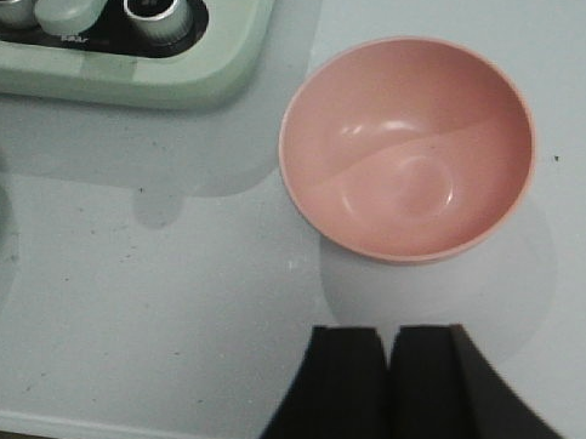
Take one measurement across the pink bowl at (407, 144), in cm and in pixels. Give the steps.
Physical size ≈ 13.2 cm
Edges: (279, 149), (533, 149)
Size in the image = 533 − 279 = 254 px
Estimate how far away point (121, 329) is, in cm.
33.9
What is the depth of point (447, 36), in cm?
41.1
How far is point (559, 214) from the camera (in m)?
0.355
